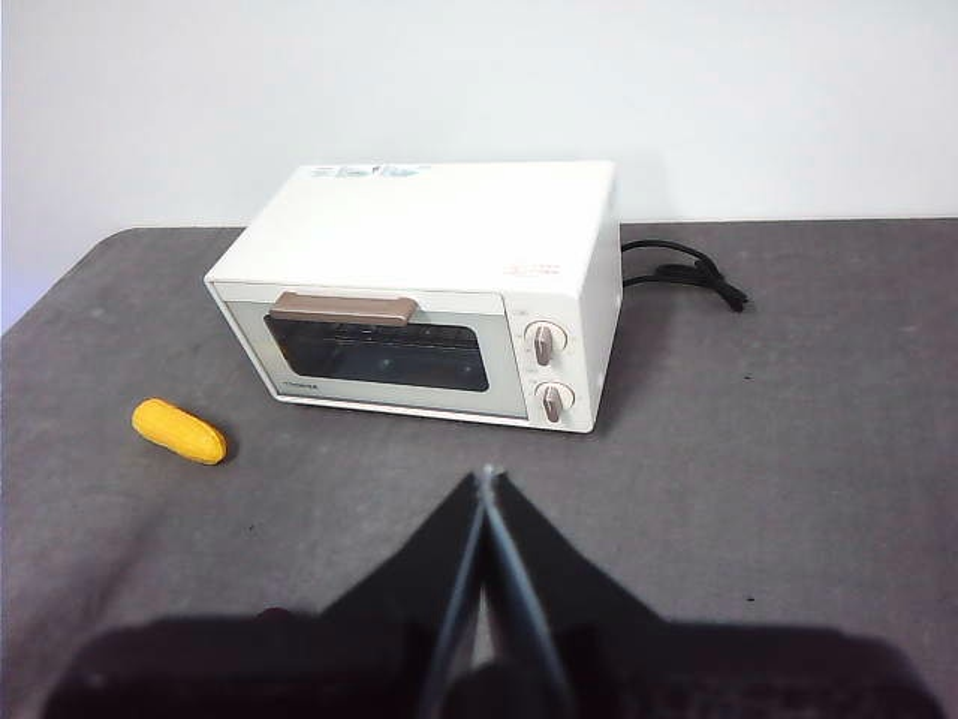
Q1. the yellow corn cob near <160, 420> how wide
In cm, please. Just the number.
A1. 4.2

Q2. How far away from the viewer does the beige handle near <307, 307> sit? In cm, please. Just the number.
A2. 60.3

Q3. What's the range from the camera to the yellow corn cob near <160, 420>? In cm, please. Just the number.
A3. 74.2

